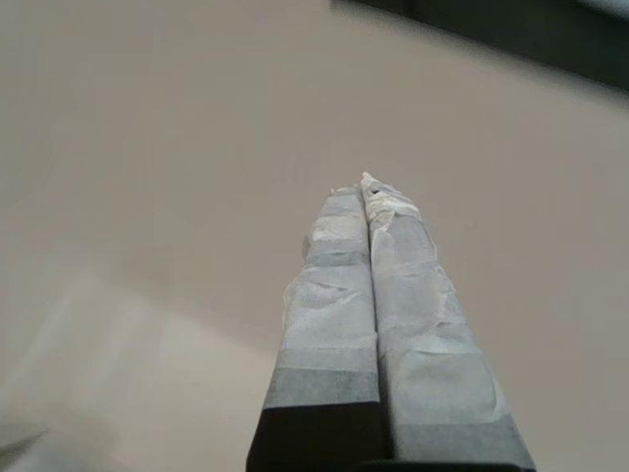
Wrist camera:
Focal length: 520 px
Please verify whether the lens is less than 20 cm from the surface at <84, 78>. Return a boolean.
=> False
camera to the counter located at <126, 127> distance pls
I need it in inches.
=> Roughly 10.9 in
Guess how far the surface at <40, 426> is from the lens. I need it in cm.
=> Roughly 21.7 cm
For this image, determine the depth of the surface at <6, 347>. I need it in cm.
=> Roughly 23.1 cm
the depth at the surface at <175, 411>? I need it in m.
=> Roughly 0.218 m
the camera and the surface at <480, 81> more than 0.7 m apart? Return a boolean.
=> False
